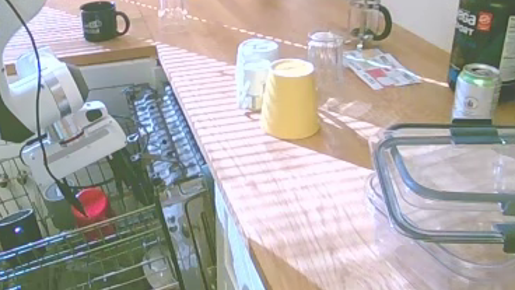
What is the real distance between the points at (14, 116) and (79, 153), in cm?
20.9
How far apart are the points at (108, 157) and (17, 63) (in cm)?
26.6
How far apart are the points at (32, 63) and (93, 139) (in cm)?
20.2
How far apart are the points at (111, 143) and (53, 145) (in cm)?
11.5
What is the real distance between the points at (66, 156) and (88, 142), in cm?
5.2
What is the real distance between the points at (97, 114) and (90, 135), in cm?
5.0
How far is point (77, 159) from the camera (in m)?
1.097
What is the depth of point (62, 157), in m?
1.087
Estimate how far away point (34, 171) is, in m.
1.074
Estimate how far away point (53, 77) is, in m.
0.960
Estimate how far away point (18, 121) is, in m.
0.929
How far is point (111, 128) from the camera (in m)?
1.109
